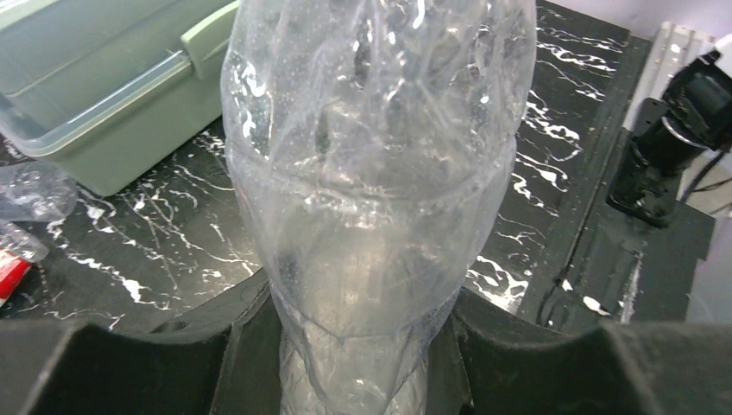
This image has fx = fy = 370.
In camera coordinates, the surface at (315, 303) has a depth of 7 centimeters.
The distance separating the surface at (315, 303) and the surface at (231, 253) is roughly 35 centimeters.
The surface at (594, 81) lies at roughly 54 centimeters from the camera.
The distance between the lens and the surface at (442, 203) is 7 centimeters.
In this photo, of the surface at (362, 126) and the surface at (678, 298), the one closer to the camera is the surface at (362, 126).
